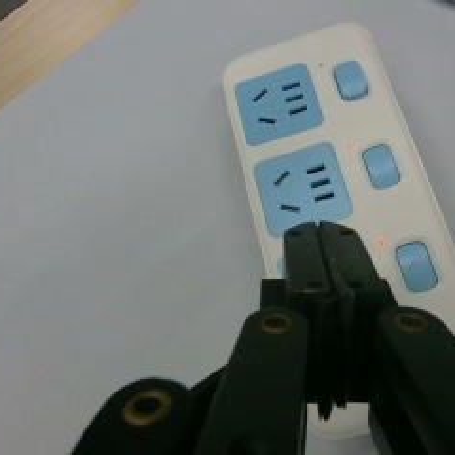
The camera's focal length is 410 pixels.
(1) Pushing the white power strip from its left side in the image, would it travel toward the edge or the middle of the photo?
Solution: the edge
(2) Say the white power strip is blown leftward. Does it drift toward the edge or the middle of the image?
Solution: the middle
